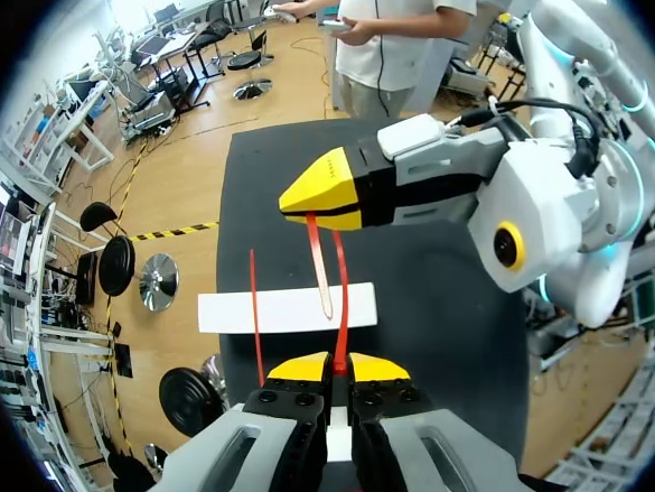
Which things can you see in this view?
A dark table with a white strip and red strips, another robot arm with a yellow-tipped gripper, a person, stools, desks and a wooden floor.
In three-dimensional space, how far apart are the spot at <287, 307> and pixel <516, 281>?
29.2cm.
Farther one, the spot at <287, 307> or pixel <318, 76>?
Pixel <318, 76>.
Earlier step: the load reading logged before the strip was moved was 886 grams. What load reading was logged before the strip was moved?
886 grams
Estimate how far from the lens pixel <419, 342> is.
40.9cm.
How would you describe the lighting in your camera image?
Bright indoor lighting
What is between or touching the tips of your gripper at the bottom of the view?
A red strip
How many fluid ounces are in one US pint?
16 fluid ounces
